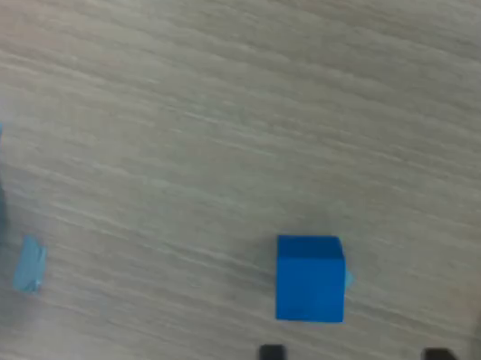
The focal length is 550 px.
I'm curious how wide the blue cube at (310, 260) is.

Around 25 millimetres, I'd say.

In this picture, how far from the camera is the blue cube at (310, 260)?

The blue cube at (310, 260) sits about 202 millimetres away.

